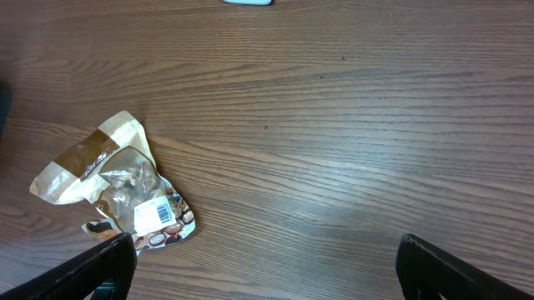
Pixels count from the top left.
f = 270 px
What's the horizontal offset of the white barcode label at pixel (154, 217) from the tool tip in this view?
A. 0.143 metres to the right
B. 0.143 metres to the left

B

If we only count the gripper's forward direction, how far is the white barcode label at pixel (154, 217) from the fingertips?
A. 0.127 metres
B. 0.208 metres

B

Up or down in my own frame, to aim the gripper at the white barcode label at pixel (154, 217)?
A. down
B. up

A

